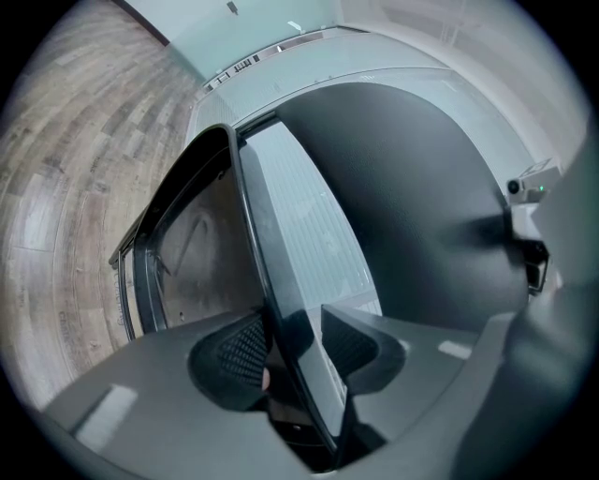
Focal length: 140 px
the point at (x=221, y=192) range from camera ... 14.5 centimeters
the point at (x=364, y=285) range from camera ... 39.3 centimeters
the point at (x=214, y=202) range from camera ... 14.7 centimeters
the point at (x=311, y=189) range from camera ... 46.5 centimeters
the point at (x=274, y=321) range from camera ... 8.6 centimeters
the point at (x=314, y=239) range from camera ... 45.2 centimeters
